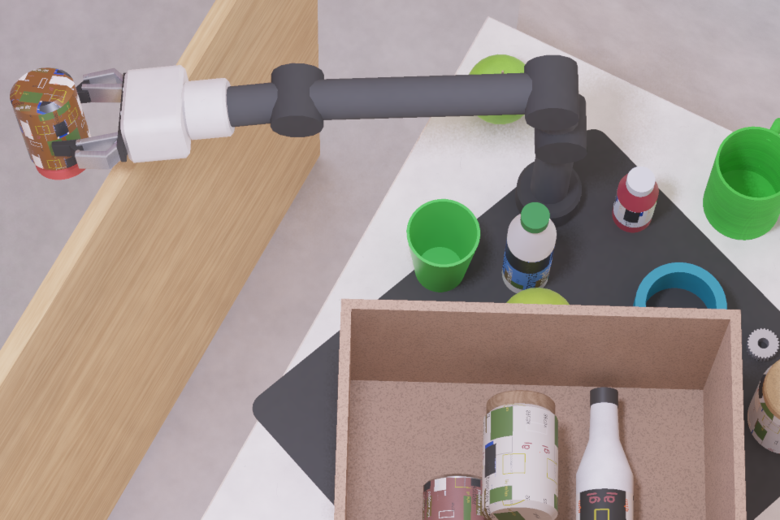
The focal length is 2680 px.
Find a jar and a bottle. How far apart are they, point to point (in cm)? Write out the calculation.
Jar: at (49, 119), depth ~ 272.5 cm
Bottle: at (635, 200), depth ~ 287.6 cm
Difference in the image plane ~ 61.6 cm
Depth difference = 287.6 - 272.5 = 15.1 cm
Distance = sqrt(difference in the image plane**2 + depth difference**2) = sqrt(61.6**2 + 15.1**2) = 63.4 cm
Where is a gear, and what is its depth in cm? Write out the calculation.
Location: (767, 340)
Edge pixels: (759, 359), (766, 330)
Span in pixels = sqrt((766 - 759)**2 + (359 - 330)**2) = 30 px
Actual span ~ 3.4 cm
Depth = focal length * actual span / span in pixels = 2680 * 3.4 / 30 = 303.7 cm
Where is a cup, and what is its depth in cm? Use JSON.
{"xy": [442, 243], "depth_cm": 292.4}
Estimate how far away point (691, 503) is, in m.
2.830
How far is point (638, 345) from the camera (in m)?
2.753
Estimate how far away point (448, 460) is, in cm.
284.3
